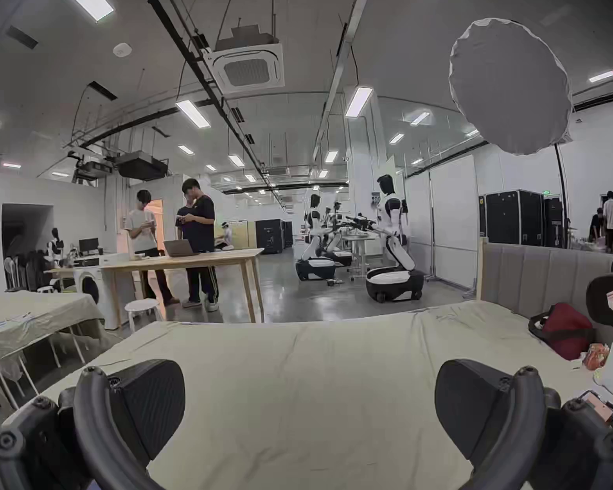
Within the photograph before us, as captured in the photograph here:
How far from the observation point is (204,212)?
2.462 metres

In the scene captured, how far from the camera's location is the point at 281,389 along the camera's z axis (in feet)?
1.860

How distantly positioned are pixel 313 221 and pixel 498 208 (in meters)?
3.586

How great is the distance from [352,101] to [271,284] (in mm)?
3865

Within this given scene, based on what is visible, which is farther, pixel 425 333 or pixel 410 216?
pixel 410 216

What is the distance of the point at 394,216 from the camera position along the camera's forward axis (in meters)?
2.422

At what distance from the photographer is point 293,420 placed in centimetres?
43.6

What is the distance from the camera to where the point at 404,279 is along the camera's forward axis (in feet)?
7.909

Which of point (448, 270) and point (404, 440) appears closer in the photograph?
point (404, 440)

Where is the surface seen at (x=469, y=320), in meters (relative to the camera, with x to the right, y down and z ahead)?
(0.783, 0.355, 0.839)

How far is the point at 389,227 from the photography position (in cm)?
245.3

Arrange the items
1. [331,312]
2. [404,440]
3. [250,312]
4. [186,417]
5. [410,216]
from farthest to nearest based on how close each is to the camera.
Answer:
1. [410,216]
2. [331,312]
3. [250,312]
4. [186,417]
5. [404,440]

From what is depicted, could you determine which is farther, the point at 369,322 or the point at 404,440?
the point at 369,322

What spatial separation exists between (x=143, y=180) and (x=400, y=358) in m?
8.124

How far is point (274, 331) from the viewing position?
3.265 ft

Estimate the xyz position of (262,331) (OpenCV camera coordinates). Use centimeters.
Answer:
(-21.0, 41.3, 99.4)

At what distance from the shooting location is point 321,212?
4186 millimetres

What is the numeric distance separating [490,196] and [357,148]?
3760mm

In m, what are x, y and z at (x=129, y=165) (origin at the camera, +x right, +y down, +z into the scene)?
(-5.048, -2.335, 4.803)

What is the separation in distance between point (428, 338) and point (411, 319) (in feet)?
0.713

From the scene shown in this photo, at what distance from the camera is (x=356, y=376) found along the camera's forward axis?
2.001 feet

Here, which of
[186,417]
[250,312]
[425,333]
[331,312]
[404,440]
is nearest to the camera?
[404,440]

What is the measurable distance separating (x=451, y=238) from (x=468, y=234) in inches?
13.65
